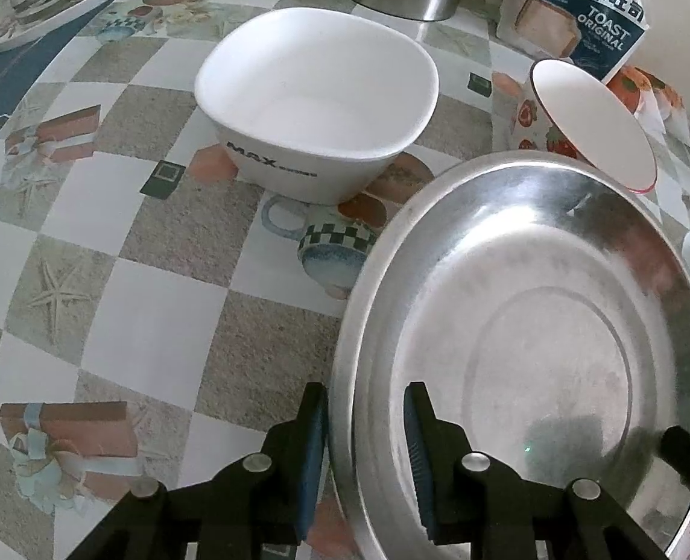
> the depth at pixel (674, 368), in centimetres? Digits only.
15.7
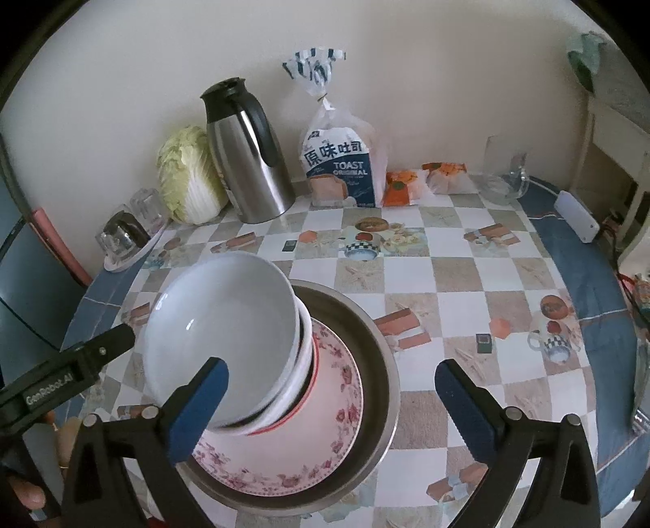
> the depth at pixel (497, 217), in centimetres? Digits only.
35.9
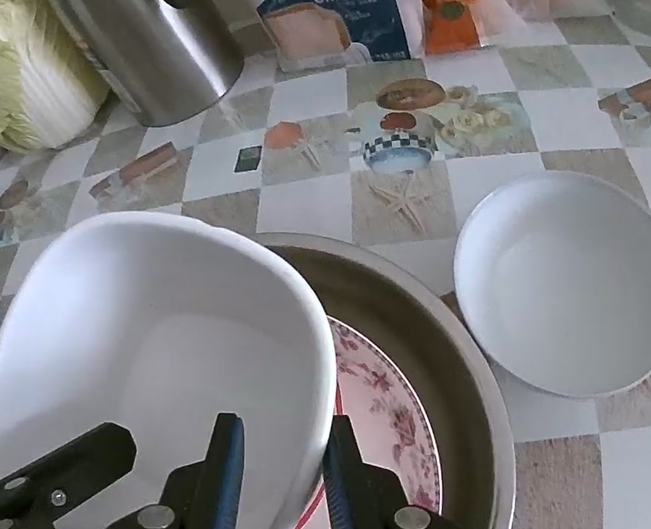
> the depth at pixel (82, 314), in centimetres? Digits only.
15.1
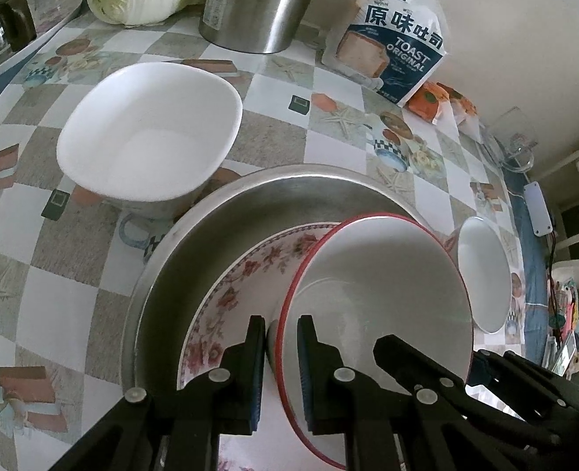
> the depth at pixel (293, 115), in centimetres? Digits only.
25.4
